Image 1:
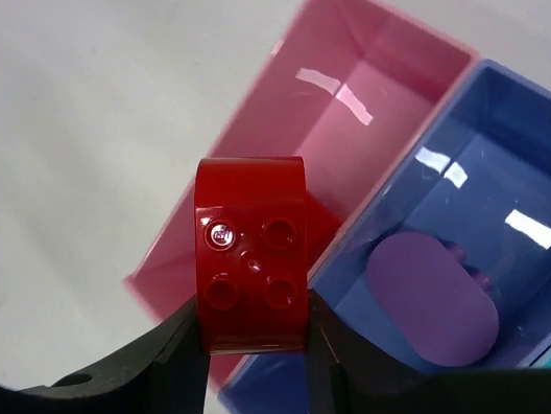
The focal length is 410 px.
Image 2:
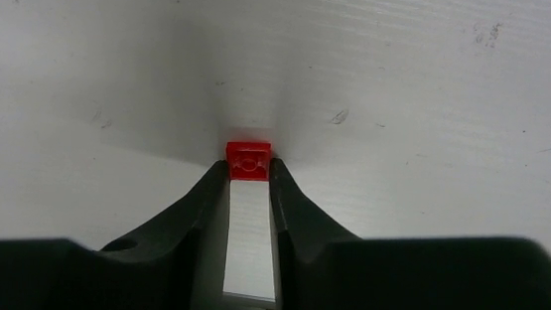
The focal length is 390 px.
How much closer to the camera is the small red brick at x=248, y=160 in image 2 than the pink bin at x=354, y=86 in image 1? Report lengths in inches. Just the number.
3.3
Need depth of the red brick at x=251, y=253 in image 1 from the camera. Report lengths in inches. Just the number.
4.6
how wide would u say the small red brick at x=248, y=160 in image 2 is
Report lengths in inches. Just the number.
0.6
